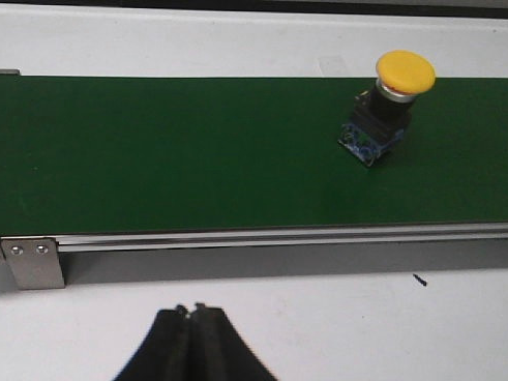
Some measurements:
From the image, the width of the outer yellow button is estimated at 0.037 m.
